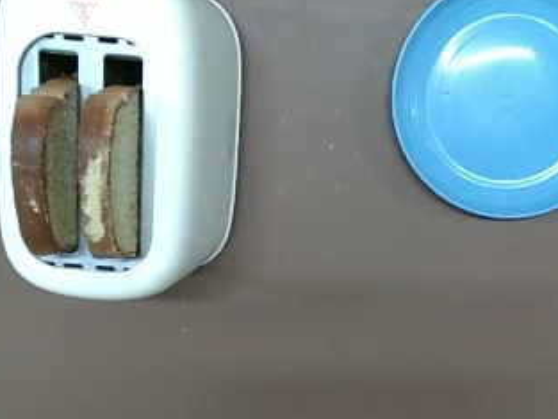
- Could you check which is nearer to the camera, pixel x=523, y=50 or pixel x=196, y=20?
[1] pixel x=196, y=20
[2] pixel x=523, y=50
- [1]
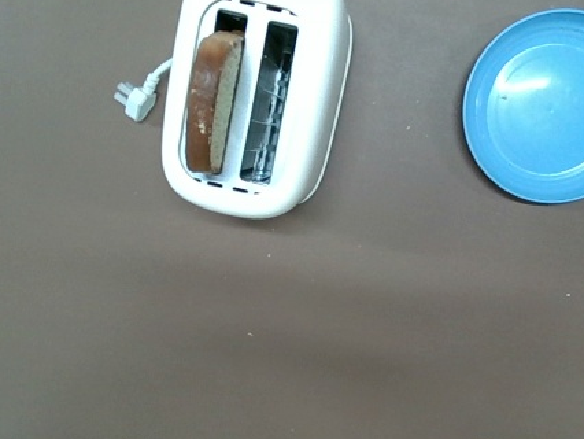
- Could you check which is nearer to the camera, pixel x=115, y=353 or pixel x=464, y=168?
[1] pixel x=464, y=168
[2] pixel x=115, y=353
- [1]
